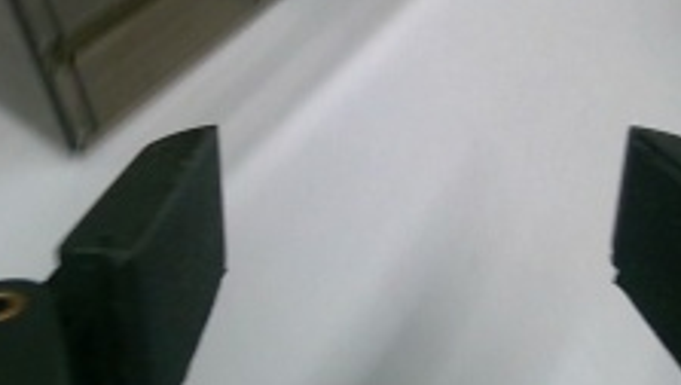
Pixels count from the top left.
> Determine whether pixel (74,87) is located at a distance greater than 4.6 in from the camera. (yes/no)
yes
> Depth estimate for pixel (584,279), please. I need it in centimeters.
around 18.1 cm
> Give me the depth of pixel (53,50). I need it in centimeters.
around 16.6 cm
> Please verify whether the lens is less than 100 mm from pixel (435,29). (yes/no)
no
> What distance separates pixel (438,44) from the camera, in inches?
around 9.0 in
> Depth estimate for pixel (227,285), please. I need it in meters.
around 0.174 m
